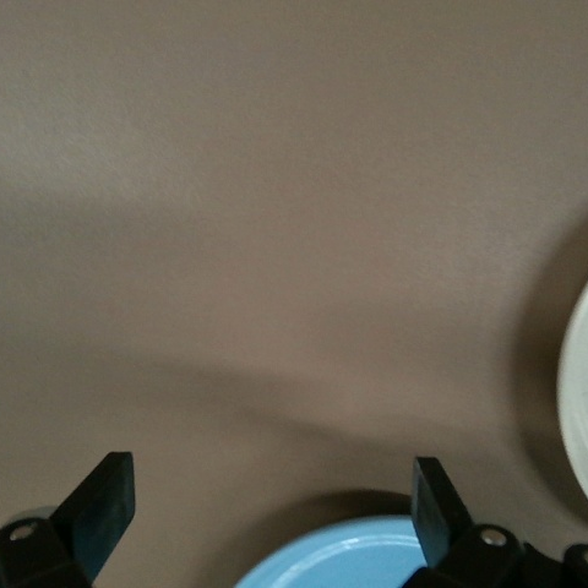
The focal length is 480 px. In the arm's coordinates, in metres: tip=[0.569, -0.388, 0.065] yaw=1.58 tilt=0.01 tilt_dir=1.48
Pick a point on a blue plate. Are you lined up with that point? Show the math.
Blue plate: at (375, 551)
Spot straight below the gripper: (282, 412)
Offset right in the image ≈ 0.045 m
Offset up in the image ≈ -0.072 m
Image right, in the arm's axes = (cos(yaw), sin(yaw)) = (cos(1.58), sin(1.58)) = (-0.009, 1.000)
Image up, in the arm's axes = (-sin(yaw), cos(yaw)) = (-1.000, -0.009)
Move = offset right × image right + offset up × image up = 0.045 × (-0.009, 1.000) + (-0.072) × (-1.000, -0.009) = (0.072, 0.046) m
Target = tip + move = (0.569, -0.388) + (0.072, 0.046) = (0.641, -0.342) m
Distance to move = √(0.072² + 0.046²) = 0.085 m
Lined up (within 0.02 m)? 0.085 ≥ 0.02, so no
